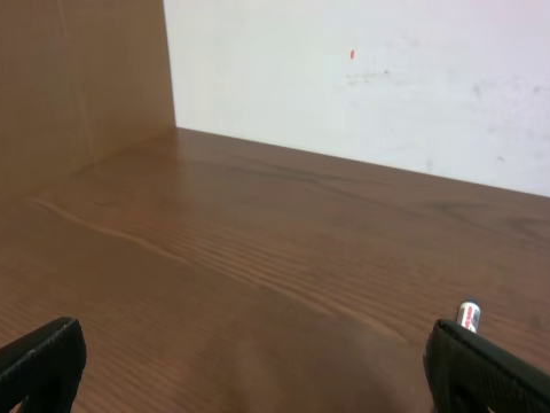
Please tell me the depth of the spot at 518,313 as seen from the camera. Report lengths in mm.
345 mm.
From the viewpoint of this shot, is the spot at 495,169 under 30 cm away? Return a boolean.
False
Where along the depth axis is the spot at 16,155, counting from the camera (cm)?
49.5 cm.
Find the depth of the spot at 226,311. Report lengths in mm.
335 mm.
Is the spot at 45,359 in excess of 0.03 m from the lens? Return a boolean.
True
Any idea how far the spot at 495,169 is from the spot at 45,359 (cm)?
61.1 cm.
